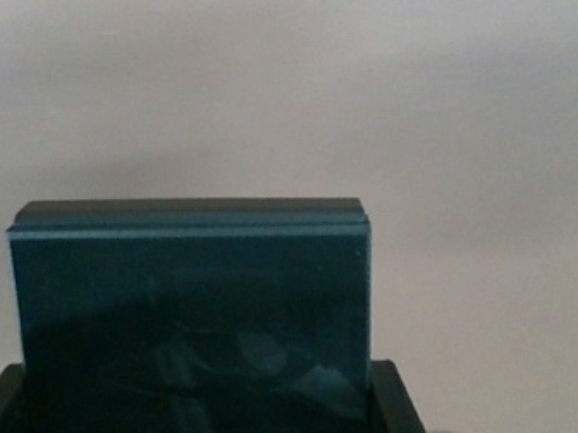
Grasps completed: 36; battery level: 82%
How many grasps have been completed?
36 grasps have been completed.

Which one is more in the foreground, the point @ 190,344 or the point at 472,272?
point @ 190,344

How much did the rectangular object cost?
Can't tell from the photo

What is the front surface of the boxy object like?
It is smooth and glossy, with faint reflections on it.

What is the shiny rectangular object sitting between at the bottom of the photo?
Two black gripper fingers

